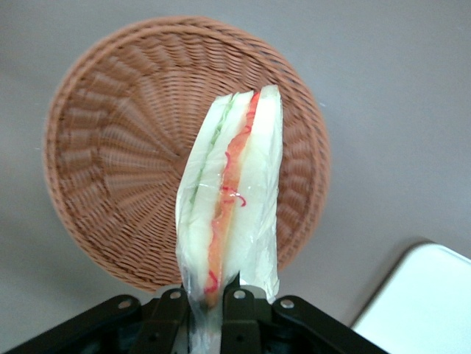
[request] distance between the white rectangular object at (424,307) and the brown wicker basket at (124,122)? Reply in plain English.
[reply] Straight-line distance, the white rectangular object at (424,307) to the brown wicker basket at (124,122): 44.9 centimetres.
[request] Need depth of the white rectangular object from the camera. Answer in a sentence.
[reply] The depth of the white rectangular object is 37.9 centimetres.
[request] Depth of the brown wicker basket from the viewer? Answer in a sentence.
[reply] In this image, the depth of the brown wicker basket is roughly 32.6 centimetres.
